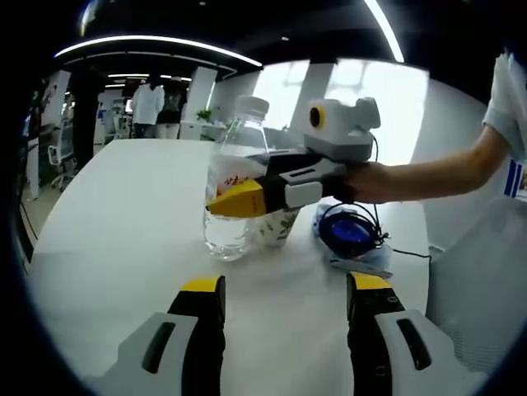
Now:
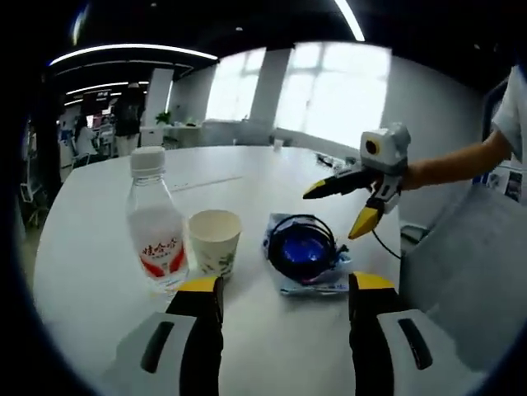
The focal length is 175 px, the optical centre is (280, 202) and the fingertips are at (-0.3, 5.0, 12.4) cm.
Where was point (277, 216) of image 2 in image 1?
[324, 206]
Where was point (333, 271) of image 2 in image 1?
[376, 252]
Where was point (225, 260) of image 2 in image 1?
[286, 222]
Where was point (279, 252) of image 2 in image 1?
[328, 231]
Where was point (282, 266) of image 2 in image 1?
[330, 242]
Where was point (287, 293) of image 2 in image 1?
[336, 264]
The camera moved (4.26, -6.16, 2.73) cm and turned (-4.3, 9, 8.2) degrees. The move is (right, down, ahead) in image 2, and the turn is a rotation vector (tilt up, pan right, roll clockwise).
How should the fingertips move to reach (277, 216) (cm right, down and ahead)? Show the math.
Same point in image 1: (324, 206)
Lens distortion: small
With the camera's turn undone = (324, 206) rotated by (4.3, -9, -8.2) degrees = (295, 189)
Shift in y = 189 - 216 = -27 px
Pixels from centre = 189 - 202 = -13 px
Depth = (focal length * move down - pixels from centre * move ahead) / shift = (175 * (-6.16) - (-13) * 2.73) / (-27) = (-1078 - (-35.49)) / (-27) = -1042.51 / (-27) = 38.6 cm
Right of the camera = (x - centre x) * depth / focal length = (277 - 280) * 38.6 / 175 = -0.7 cm
Down from the camera = (y - centre y) * depth / focal length = (216 - 202) * 38.6 / 175 = 3.1 cm
From the fingertips = (right, down, depth) - fingertips = (-0.7, 3.1, 38.6) - (-0.3, 5.0, 12.4) = (-0.4, -1.9, 26.2) cm
Is that point where the fingertips would close? no
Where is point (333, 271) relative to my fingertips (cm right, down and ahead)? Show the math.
Same point in image 1: (376, 252)
Lens distortion: large, but it mostly cancels out here
With the camera's turn undone = (376, 252) rotated by (4.3, -9, -8.2) degrees = (346, 224)
Shift in y = 224 - 271 = -47 px
Pixels from centre = 224 - 202 = 22 px
Depth = (focal length * move down - pixels from centre * move ahead) / shift = (175 * (-6.16) - 22 * 2.73) / (-47) = (-1078 - 60.06) / (-47) = -1138.06 / (-47) = 24.2 cm
Right of the camera ~ 8.1 cm
Down from the camera ~ 10.4 cm
From the fingertips = (right, down, depth) - fingertips = (8.1, 10.4, 24.2) - (-0.3, 5.0, 12.4) = (8.4, 5.4, 11.8) cm
Is that point where the fingertips would close? no
